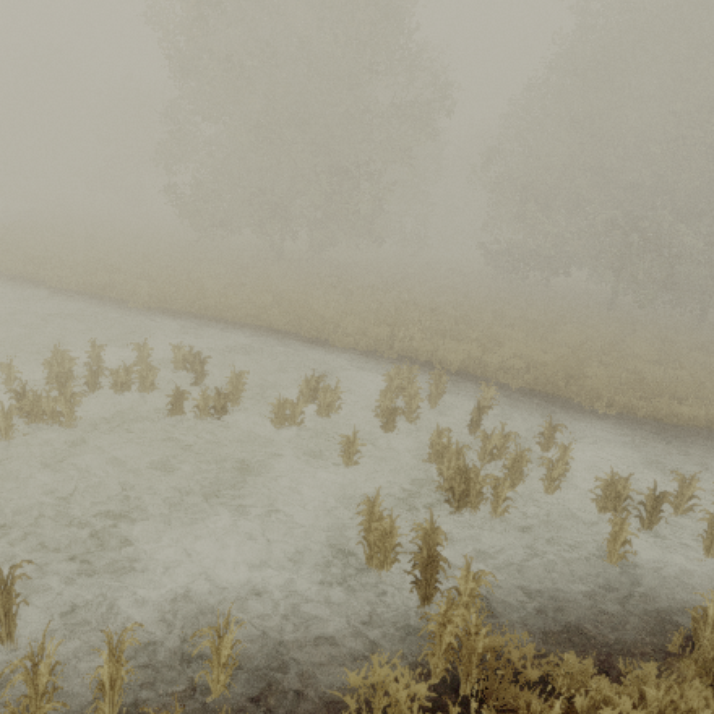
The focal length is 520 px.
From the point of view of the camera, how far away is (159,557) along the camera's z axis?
5.65 metres

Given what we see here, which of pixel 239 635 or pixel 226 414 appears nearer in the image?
pixel 239 635

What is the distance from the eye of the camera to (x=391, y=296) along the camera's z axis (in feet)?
73.4

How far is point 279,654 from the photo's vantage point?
4574mm

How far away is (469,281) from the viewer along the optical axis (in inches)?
1272

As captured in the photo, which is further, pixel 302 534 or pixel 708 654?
pixel 302 534

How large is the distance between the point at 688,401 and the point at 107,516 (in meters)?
13.5

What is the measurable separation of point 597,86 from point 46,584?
2882 cm

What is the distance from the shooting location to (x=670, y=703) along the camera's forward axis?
173 inches

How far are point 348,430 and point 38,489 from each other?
16.7 ft

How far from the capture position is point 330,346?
14604mm

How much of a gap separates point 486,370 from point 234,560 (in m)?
10.0

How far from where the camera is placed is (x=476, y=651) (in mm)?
4324

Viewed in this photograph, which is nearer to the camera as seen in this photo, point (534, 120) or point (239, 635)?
point (239, 635)

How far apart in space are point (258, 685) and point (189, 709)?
22.3 inches

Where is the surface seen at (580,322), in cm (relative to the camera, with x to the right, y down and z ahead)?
(965, -153, 2301)

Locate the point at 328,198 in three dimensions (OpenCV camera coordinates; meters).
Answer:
(-1.53, -8.22, 26.87)

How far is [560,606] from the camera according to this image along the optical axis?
5.78m

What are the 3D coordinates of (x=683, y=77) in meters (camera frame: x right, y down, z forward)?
(14.22, -12.23, 23.26)

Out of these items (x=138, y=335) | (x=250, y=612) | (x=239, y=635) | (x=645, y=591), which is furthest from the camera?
(x=138, y=335)

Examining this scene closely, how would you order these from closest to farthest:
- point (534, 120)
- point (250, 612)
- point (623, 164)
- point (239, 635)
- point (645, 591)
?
point (239, 635), point (250, 612), point (645, 591), point (623, 164), point (534, 120)
